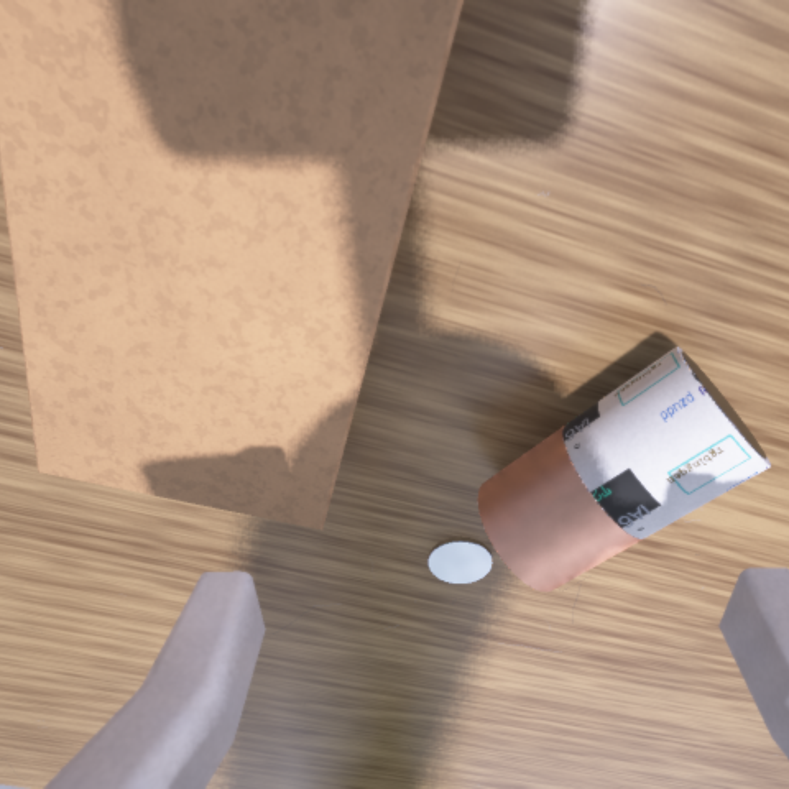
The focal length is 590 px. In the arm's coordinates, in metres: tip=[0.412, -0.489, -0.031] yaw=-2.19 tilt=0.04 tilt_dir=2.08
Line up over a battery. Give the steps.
Battery: at (618, 474)
Spot straight below the gripper: (478, 398)
Error right in the image ~ 0.029 m
Error up in the image ~ 0.000 m
Image right, in the arm's axes = (cos(yaw), sin(yaw)) = (cos(-2.19), sin(-2.19)) = (-0.580, -0.814)
Image up, in the arm's axes = (-sin(yaw), cos(yaw)) = (0.814, -0.580)
Move = error right * image right + error up * image up = 0.029 * (-0.580, -0.814) + 0.000 * (0.814, -0.580) = (-0.017, -0.024) m
Goal = tip + move = (0.412, -0.489) + (-0.017, -0.024) = (0.395, -0.513) m
Length of the move = sqrt((-0.017)**2 + (-0.024)**2) = 0.029 m
Already lined up (within 0.02 m)? 0.029 >= 0.02, so no
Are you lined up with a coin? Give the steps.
Coin: at (459, 559)
Spot straight below the gripper: (478, 398)
Error right in the image ~ -0.003 m
Error up in the image ~ -0.061 m
Image right, in the arm's axes = (cos(yaw), sin(yaw)) = (cos(-2.19), sin(-2.19)) = (-0.580, -0.814)
Image up, in the arm's axes = (-sin(yaw), cos(yaw)) = (0.814, -0.580)
Move = error right * image right + error up * image up = -0.003 * (-0.580, -0.814) + (-0.061) * (0.814, -0.580) = (-0.048, 0.038) m
Goal = tip + move = (0.412, -0.489) + (-0.048, 0.038) = (0.364, -0.451) m
Length of the move = sqrt((-0.048)**2 + 0.038**2) = 0.061 m
Lined up (within 0.02 m)? 0.061 >= 0.02, so no
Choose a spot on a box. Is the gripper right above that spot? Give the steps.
Box: at (207, 229)
Spot straight below the gripper: (478, 398)
Error right in the image ~ -0.051 m
Error up in the image ~ 0.052 m
Image right, in the arm's axes = (cos(yaw), sin(yaw)) = (cos(-2.19), sin(-2.19)) = (-0.580, -0.814)
Image up, in the arm's axes = (-sin(yaw), cos(yaw)) = (0.814, -0.580)
Move = error right * image right + error up * image up = -0.051 * (-0.580, -0.814) + 0.052 * (0.814, -0.580) = (0.072, 0.011) m
Goal = tip + move = (0.412, -0.489) + (0.072, 0.011) = (0.484, -0.478) m
Length of the move = sqrt(0.072**2 + 0.011**2) = 0.073 m
Lined up (within 0.02 m)? 0.073 >= 0.02, so no
